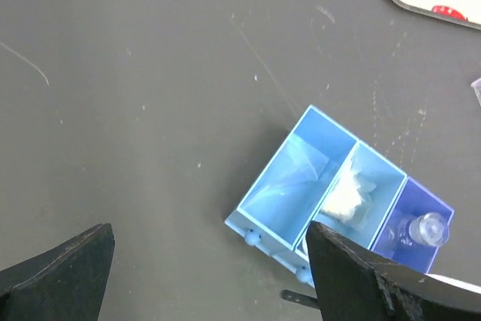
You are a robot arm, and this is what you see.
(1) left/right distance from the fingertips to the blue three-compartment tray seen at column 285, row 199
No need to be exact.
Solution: 10 cm right, approximately.
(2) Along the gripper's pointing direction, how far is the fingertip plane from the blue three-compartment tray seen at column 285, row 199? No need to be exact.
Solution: Still 20 cm.
